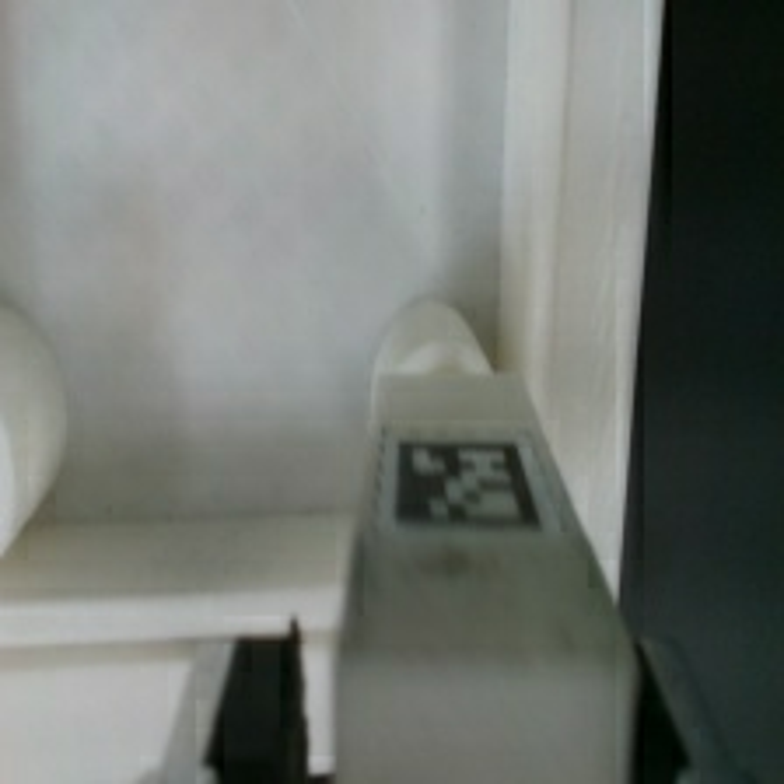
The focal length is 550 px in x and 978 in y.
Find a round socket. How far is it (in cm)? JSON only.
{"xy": [439, 341], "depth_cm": 13.2}
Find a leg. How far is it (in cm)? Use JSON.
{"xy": [463, 526], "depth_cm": 8.1}
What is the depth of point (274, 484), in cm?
16.1
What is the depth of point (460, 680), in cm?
6.7
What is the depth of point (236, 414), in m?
0.16
